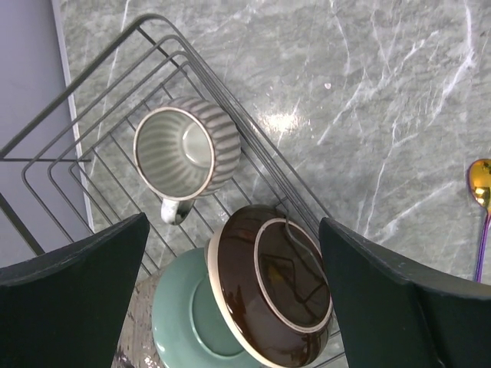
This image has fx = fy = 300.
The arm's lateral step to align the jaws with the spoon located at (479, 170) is 10.3 inches to the right.
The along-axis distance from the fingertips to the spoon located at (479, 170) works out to 5.6 inches.
